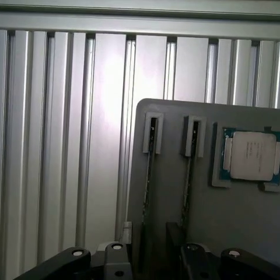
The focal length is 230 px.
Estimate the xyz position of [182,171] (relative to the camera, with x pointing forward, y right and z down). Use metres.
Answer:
(0.218, 0.040, 0.029)

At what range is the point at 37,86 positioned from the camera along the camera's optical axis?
8.95 inches

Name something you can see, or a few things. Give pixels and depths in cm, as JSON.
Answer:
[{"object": "square silver processor chip", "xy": [252, 155], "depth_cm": 20.4}]

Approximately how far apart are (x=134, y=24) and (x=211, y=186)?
0.566ft

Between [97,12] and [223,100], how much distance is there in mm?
153

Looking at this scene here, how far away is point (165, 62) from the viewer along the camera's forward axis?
0.740 feet

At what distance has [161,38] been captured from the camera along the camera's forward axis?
0.739ft

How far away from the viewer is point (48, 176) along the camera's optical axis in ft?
0.75

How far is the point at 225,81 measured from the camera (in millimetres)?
225

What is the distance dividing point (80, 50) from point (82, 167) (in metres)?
0.12

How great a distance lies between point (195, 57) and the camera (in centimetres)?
22.5

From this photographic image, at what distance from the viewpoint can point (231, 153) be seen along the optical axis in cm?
20.5

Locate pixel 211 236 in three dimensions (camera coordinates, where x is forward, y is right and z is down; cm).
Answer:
(21.8, 6.8, 9.2)

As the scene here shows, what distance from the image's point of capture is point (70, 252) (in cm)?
10.2

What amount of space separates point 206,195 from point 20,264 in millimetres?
202
